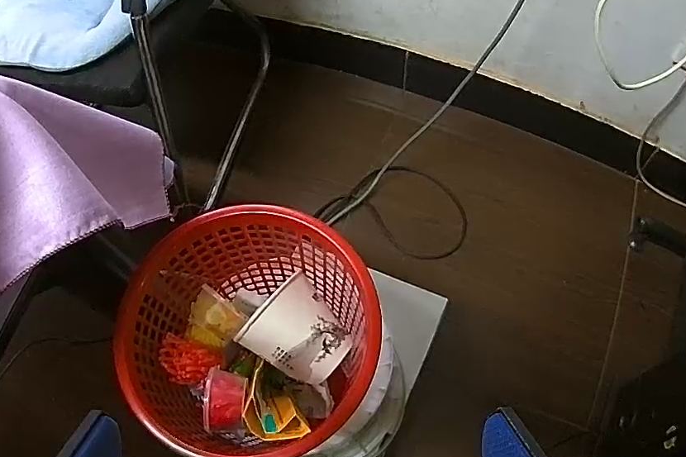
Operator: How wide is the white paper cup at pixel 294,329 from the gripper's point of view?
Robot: Approximately 0.084 meters.
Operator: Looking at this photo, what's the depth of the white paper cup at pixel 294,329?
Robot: The depth is 0.435 meters.
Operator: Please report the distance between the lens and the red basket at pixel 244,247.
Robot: 0.456 meters, roughly.
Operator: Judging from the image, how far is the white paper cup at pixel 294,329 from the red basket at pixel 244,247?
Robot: Best guess: 0.087 meters.
